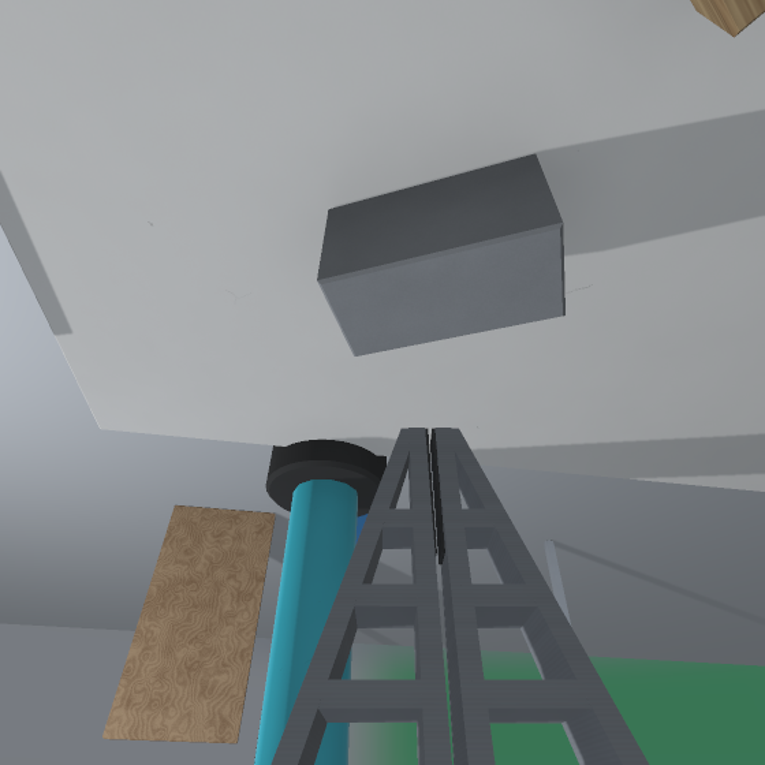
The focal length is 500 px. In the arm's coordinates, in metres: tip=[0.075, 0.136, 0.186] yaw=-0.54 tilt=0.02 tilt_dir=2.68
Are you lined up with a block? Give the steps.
Block: pixel (446, 258)
Going straight down, the gripper lands at: (413, 148)
Gap right in the image ~ 0.011 m
Gap up in the image ~ -0.014 m
Image right, in the arm's axes = (cos(yaw), sin(yaw)) = (cos(-0.54), sin(-0.54)) = (0.858, -0.514)
Image up, in the arm's axes = (-sin(yaw), cos(yaw)) = (0.514, 0.858)
Move = gap right * image right + gap up * image up = 0.011 * (0.858, -0.514) + (-0.014) * (0.514, 0.858) = (0.002, -0.018) m
Goal = tip + move = (0.075, 0.136) + (0.002, -0.018) = (0.077, 0.118) m
Distance to move = sqrt(0.002**2 + (-0.018)**2) = 0.018 m
Lined up (within 0.02 m)? 0.018 < 0.02, so yes
